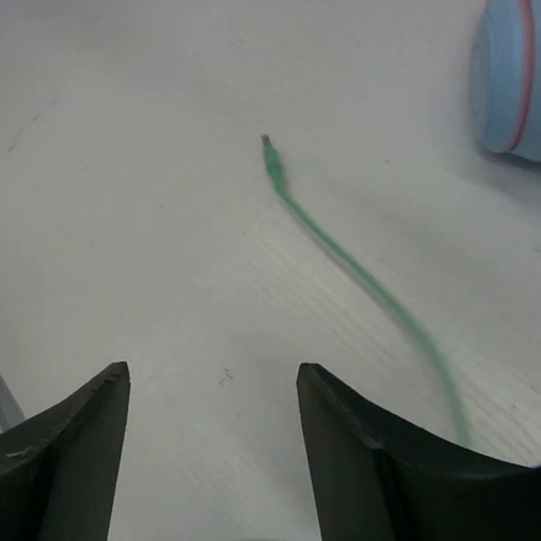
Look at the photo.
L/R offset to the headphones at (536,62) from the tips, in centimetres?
right: 13.0
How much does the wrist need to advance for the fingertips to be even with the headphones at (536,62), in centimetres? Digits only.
11.5
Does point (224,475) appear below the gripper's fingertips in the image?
yes
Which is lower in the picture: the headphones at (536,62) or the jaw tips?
the jaw tips
